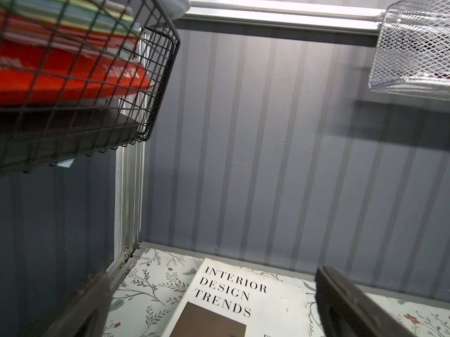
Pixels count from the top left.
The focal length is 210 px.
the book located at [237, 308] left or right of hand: right
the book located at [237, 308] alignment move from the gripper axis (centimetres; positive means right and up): 3.7, -21.1
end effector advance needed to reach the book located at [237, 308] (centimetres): 10.7
